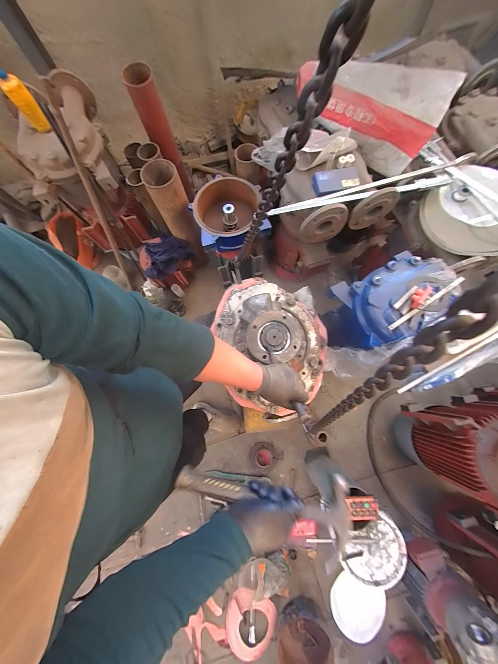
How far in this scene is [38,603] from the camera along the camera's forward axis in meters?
0.184

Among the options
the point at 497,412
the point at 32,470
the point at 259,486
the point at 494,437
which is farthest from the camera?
the point at 497,412

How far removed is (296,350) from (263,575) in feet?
3.752

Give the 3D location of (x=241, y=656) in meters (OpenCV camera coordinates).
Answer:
(-0.036, 1.544, 1.061)

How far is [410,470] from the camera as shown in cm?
121.5

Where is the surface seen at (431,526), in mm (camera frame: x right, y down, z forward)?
(876, 934, 1071)

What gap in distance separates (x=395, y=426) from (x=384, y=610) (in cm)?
84.0

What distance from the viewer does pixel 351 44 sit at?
0.114m

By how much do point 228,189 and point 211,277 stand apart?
0.567 meters

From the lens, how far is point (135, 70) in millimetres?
965

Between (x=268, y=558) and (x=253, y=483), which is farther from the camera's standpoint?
(x=268, y=558)

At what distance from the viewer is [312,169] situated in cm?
80.9

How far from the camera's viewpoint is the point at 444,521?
1.036 metres

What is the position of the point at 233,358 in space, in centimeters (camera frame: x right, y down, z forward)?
(-3.2, 5.4, 44.8)

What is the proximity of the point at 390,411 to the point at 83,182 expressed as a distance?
1.933 m

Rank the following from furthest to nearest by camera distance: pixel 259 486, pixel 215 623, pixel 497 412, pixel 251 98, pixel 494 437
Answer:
pixel 251 98 → pixel 215 623 → pixel 497 412 → pixel 494 437 → pixel 259 486

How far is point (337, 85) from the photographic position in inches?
30.18

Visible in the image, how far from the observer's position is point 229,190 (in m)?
1.059

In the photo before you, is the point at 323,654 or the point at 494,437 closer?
the point at 494,437

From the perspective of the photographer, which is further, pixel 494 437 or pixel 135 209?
pixel 135 209

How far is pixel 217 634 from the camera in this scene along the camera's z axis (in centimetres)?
109.8

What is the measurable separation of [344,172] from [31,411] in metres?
1.047

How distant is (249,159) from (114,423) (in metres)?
1.121
